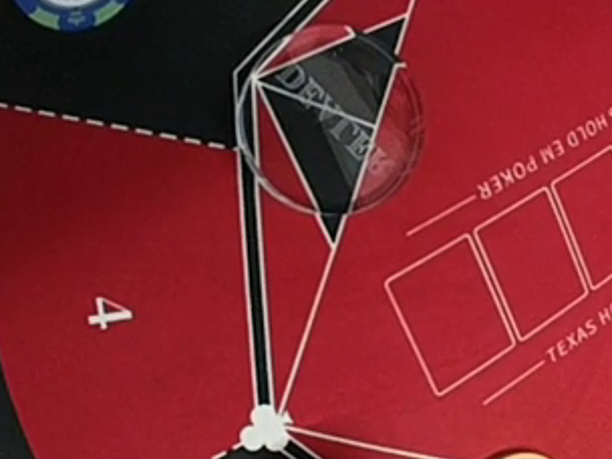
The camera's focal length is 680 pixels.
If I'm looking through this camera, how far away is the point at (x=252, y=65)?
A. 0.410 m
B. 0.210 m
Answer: B.
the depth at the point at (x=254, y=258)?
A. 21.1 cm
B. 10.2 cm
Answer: A.
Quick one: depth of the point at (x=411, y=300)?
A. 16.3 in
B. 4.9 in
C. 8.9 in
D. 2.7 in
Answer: C.
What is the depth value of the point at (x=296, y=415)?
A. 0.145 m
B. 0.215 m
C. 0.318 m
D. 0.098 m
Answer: B.
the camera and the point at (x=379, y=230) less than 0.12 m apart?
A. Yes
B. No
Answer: B.
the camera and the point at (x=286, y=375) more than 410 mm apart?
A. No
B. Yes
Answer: A.
